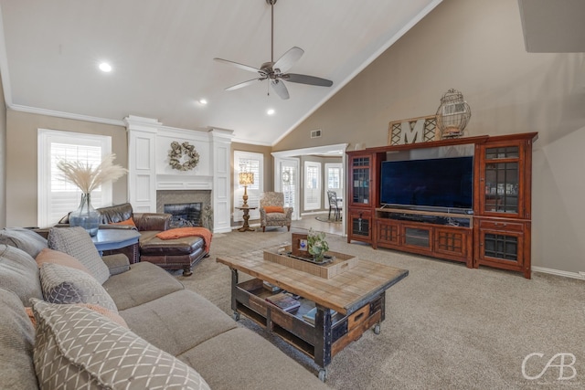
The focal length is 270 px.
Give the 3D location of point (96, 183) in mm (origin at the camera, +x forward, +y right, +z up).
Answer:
(2996, -2187, 133)

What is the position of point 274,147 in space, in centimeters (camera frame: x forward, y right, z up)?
(782, -52, 138)

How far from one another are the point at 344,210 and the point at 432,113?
8.39ft

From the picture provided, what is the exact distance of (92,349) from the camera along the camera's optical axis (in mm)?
572

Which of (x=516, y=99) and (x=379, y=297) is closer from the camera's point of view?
(x=379, y=297)

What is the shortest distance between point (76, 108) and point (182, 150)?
1.92 meters

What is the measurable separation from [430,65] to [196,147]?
505 centimetres

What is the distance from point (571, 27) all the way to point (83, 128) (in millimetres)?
6638

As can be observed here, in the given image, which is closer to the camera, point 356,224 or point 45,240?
point 45,240

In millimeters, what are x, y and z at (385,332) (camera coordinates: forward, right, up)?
(2205, 762, -1125)

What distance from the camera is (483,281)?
11.0 feet

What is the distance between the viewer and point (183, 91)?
4.95 metres

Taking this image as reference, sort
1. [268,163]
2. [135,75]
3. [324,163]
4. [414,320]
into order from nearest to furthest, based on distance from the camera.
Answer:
1. [414,320]
2. [135,75]
3. [268,163]
4. [324,163]

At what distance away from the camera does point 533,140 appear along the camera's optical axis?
3.68 metres

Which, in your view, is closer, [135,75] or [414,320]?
[414,320]

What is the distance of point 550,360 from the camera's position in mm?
1885

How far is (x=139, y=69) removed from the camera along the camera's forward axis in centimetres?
423

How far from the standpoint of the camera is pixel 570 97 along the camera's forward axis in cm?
350

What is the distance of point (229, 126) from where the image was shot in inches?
253

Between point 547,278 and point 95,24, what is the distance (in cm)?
666

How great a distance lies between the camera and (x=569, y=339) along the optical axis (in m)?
2.12

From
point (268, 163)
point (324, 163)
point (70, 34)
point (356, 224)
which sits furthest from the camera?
point (324, 163)

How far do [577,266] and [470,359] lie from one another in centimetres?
298
